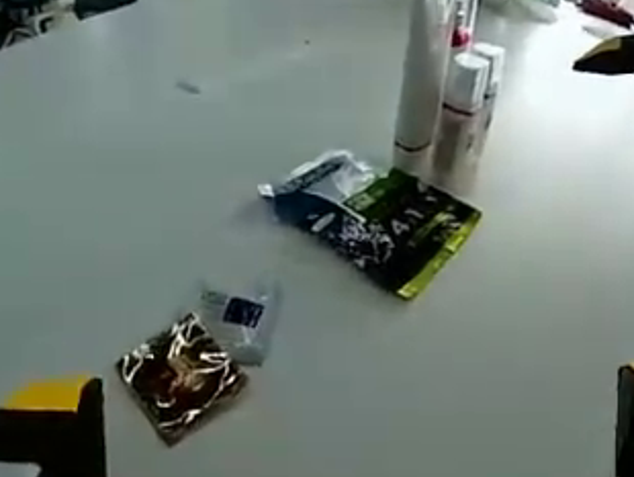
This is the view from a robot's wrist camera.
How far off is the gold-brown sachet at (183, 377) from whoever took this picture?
24.1cm
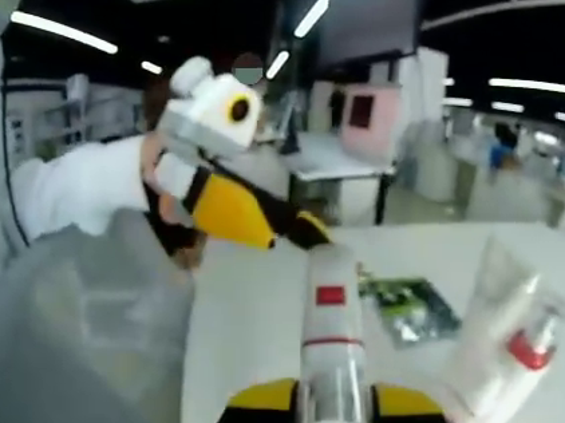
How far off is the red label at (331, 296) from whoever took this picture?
13.2cm
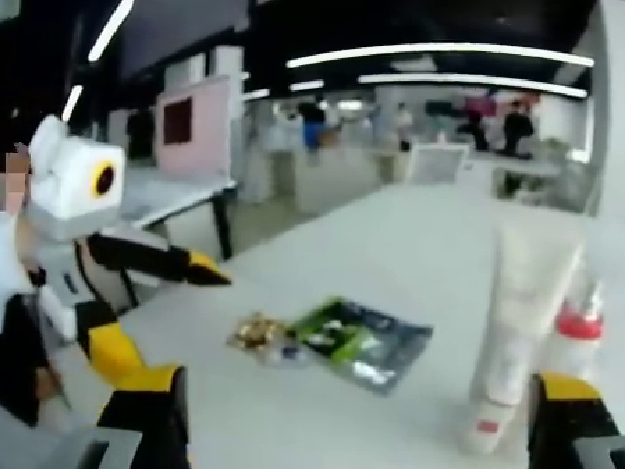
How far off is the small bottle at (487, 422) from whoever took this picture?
14.9cm
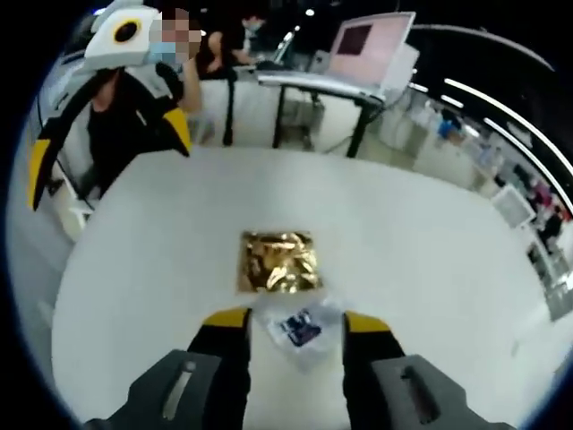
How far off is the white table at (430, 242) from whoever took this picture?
21.5cm
